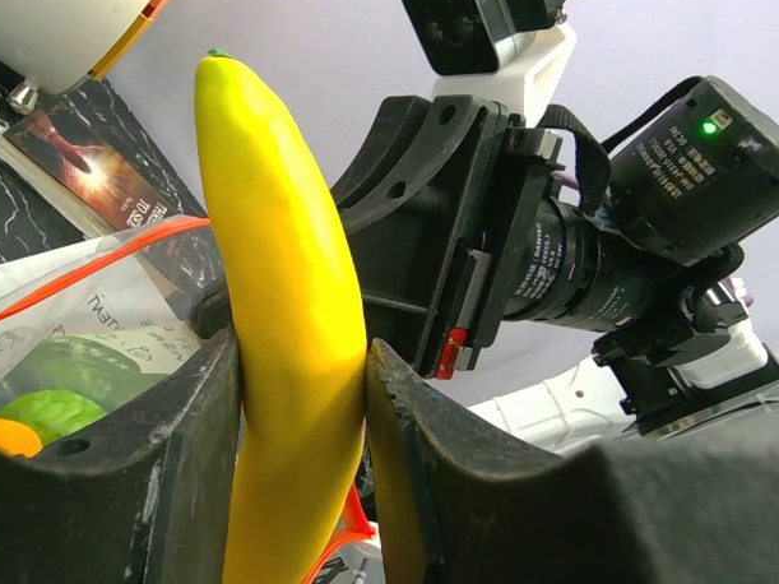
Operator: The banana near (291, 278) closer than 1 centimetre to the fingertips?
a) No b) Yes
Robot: a) No
